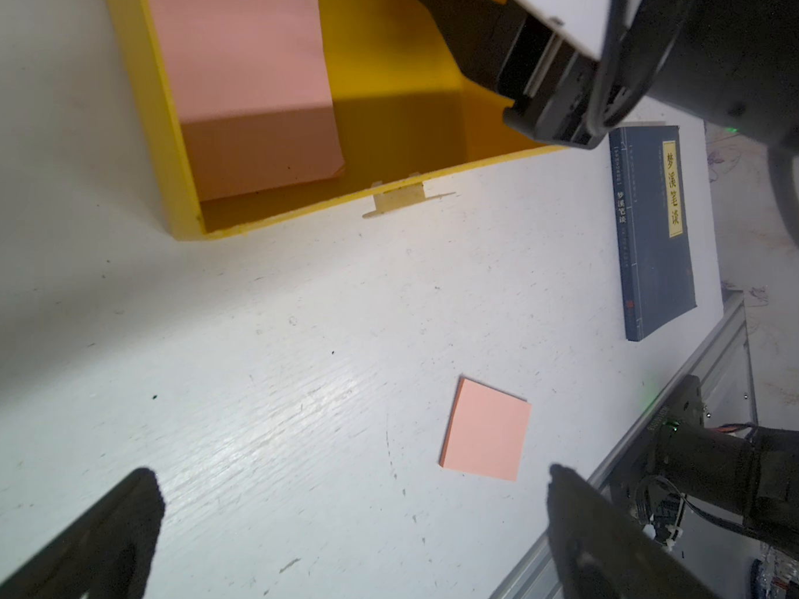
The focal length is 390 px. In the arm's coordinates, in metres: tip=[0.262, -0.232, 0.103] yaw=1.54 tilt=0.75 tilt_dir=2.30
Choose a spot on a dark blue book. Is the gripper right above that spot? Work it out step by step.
Dark blue book: at (654, 231)
Spot straight below the gripper: (245, 392)
Gap right in the image ≈ 0.400 m
Gap up in the image ≈ 0.089 m
Image right, in the arm's axes = (cos(yaw), sin(yaw)) = (cos(1.54), sin(1.54)) = (0.031, 1.000)
Image up, in the arm's axes = (-sin(yaw), cos(yaw)) = (-1.000, 0.031)
Move = gap right · image right + gap up · image up = 0.400 · (0.031, 1.000) + 0.089 · (-1.000, 0.031) = (-0.077, 0.403) m
Target = tip + move = (0.262, -0.232) + (-0.077, 0.403) = (0.185, 0.171) m
Distance to move = √((-0.077)² + 0.403²) = 0.410 m
Lined up (within 0.02 m)? 0.410 ≥ 0.02, so no
